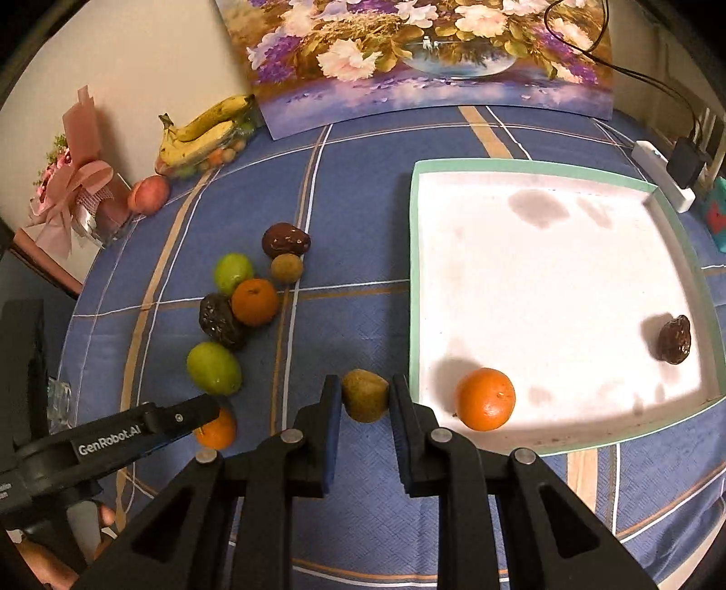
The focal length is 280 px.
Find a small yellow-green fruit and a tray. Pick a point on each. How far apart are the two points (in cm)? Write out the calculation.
Small yellow-green fruit: pixel (364, 390), depth ~ 12.2 cm
Tray: pixel (550, 275), depth ~ 17.5 cm
Gap across the image ~ 15.5 cm
Depth gap = 17.5 - 12.2 = 5.3 cm
Straight-line distance = sqrt(gap across the image**2 + depth gap**2) = sqrt(15.5**2 + 5.3**2) = 16.4 cm
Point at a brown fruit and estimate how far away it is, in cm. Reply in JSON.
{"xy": [283, 238], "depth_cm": 22.4}
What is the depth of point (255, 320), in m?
0.204
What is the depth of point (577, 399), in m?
0.136
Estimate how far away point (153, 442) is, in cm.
8.4
